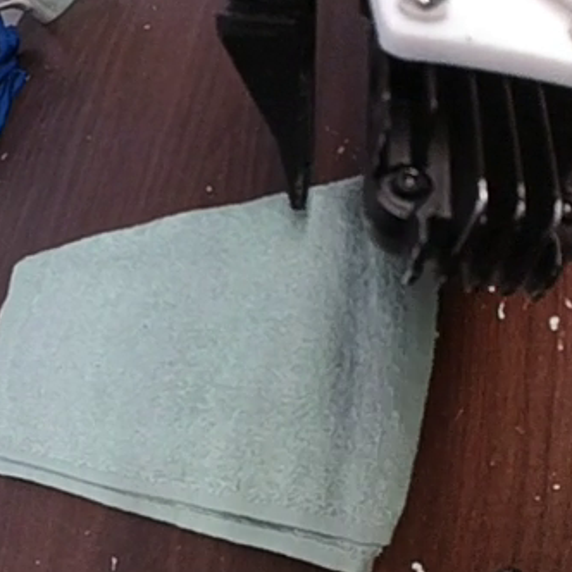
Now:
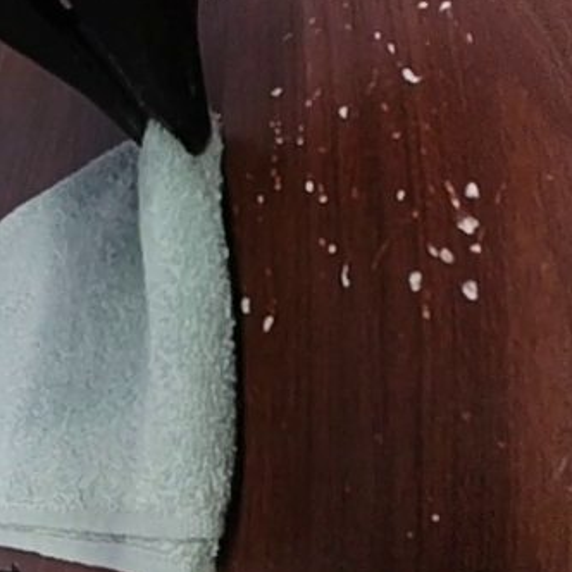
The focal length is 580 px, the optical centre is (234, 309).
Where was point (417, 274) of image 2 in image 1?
[556, 318]
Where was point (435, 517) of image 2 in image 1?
[556, 486]
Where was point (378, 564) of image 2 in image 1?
[512, 518]
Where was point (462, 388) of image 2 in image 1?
out of view
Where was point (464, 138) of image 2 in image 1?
out of view
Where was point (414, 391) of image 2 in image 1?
[548, 399]
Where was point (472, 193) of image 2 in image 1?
out of view
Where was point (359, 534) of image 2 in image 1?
[499, 496]
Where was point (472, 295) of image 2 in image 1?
out of view
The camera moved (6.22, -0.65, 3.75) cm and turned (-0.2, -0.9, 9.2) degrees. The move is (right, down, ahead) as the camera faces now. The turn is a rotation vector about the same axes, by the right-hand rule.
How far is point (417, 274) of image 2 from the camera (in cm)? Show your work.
In image 1: (556, 318)
Lens distortion: too large to triangulate
Estimated depth ≈ 12.3 cm
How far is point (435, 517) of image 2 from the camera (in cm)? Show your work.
In image 1: (556, 486)
Lens distortion: too large to triangulate
Estimated depth ≈ 10.5 cm
